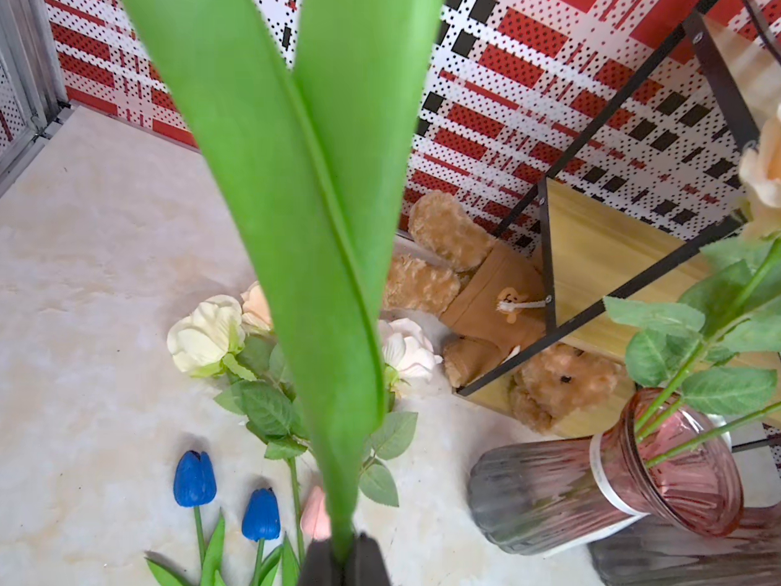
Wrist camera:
If I want to set a napkin beside the teddy bear at <565, 380> on the side away from the blue tulip at <194, 486>, which side of the teddy bear at <565, 380> is that in the image, left or right?
right
If you widened the canvas to add room next to the blue tulip at <194, 486> on the side away from the teddy bear at <565, 380>, which edge would you extend, right or left?
left
If the leaf at <723, 390> were knocked straight sideways toward the farther of the photo's left and right edges, which edge would it head for, left or right?
left
